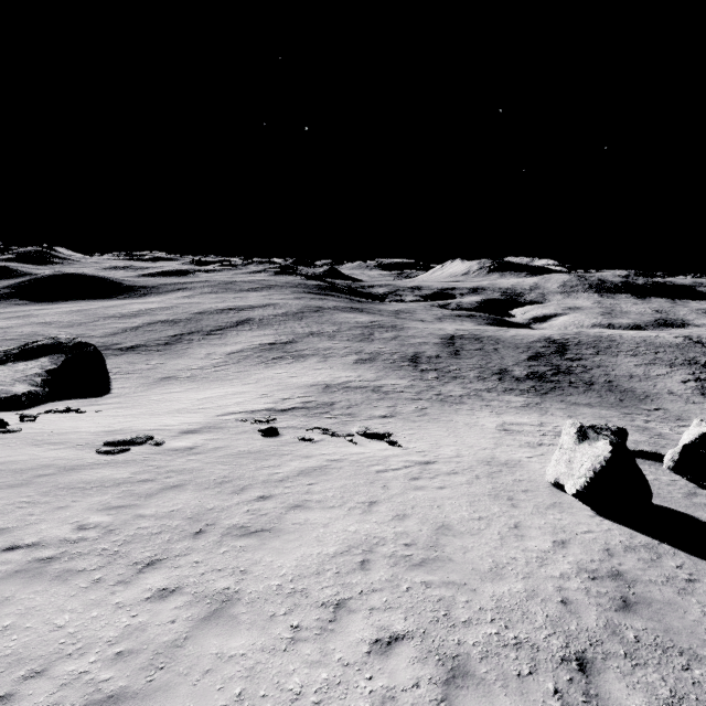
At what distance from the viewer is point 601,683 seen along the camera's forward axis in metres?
5.51

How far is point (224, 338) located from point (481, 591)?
6253 cm

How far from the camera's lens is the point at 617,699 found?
5277 mm

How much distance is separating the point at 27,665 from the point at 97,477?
7.47 metres

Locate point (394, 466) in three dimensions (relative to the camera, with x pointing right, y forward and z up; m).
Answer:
(1.66, 14.14, -4.53)

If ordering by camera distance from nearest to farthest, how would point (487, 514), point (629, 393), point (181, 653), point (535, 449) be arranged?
1. point (181, 653)
2. point (487, 514)
3. point (535, 449)
4. point (629, 393)

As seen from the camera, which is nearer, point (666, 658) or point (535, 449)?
point (666, 658)

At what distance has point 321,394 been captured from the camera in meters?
30.3

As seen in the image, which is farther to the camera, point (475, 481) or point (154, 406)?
point (154, 406)

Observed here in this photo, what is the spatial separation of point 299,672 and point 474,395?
110 ft

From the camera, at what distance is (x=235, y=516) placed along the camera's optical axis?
9555mm

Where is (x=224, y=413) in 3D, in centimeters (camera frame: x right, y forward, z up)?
(-872, 2395, -408)

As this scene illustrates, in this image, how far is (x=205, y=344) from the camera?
59719 millimetres

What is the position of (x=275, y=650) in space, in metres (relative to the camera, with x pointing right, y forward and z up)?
(-1.24, 5.64, -4.75)

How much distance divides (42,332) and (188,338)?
95.3ft

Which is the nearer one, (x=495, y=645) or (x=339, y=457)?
(x=495, y=645)

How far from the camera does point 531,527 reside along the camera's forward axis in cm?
982

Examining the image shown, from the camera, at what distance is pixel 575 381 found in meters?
45.1

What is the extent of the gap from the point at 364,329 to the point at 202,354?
98.3ft

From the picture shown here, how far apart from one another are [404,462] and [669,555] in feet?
27.0

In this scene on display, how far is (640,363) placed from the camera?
5359 cm

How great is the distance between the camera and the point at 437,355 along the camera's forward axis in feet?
173

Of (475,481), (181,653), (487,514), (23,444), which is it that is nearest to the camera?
(181,653)
